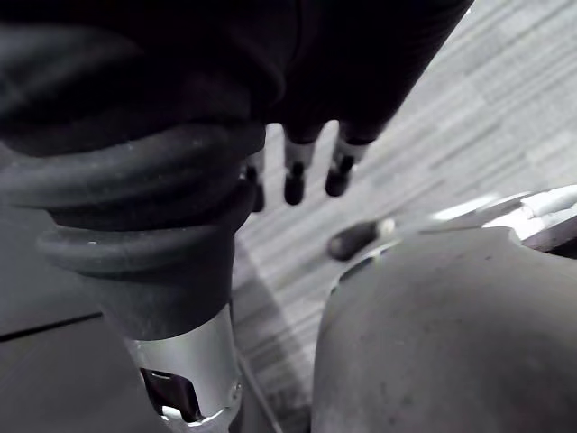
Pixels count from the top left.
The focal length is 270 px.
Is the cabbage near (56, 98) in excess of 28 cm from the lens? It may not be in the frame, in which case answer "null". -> null
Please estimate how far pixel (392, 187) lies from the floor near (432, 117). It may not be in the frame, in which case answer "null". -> 15 cm
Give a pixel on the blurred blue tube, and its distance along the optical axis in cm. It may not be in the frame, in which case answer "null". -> null
